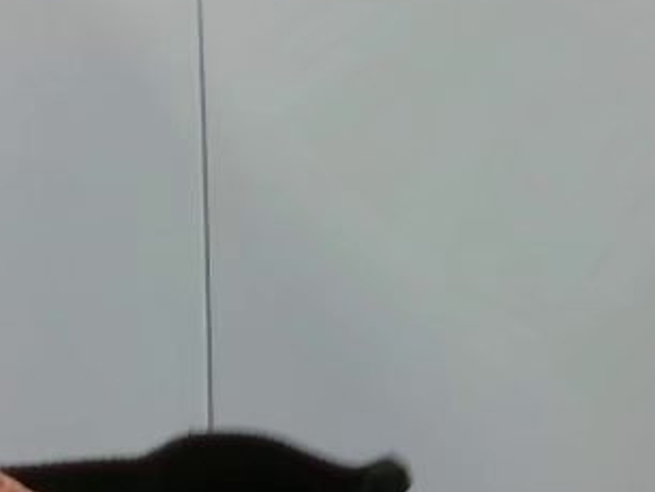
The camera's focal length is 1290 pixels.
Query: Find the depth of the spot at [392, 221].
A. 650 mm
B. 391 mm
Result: A. 650 mm
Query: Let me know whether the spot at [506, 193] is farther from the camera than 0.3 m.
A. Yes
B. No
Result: A. Yes
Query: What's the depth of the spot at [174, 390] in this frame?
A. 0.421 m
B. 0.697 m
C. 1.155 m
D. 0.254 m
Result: B. 0.697 m
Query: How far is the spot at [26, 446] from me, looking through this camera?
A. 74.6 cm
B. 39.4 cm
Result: A. 74.6 cm
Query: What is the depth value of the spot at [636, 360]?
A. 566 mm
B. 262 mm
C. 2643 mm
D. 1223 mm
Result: A. 566 mm
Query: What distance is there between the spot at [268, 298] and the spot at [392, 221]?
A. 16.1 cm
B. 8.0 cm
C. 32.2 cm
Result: B. 8.0 cm
